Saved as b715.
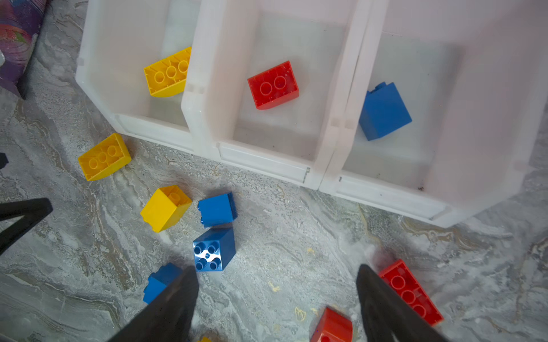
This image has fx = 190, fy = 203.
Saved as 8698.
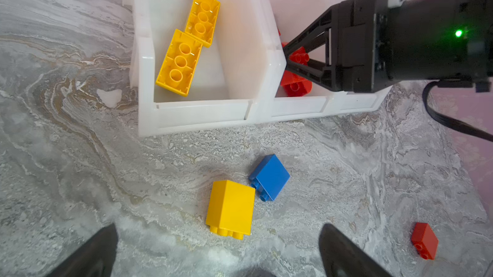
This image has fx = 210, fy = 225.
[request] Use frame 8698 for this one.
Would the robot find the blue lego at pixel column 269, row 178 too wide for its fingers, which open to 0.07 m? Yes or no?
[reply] no
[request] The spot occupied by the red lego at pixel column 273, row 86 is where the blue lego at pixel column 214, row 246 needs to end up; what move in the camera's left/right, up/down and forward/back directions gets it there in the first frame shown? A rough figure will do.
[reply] right 0.06 m, up 0.16 m and forward 0.01 m
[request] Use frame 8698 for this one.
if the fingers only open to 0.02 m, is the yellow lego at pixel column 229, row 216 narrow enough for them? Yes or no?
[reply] no
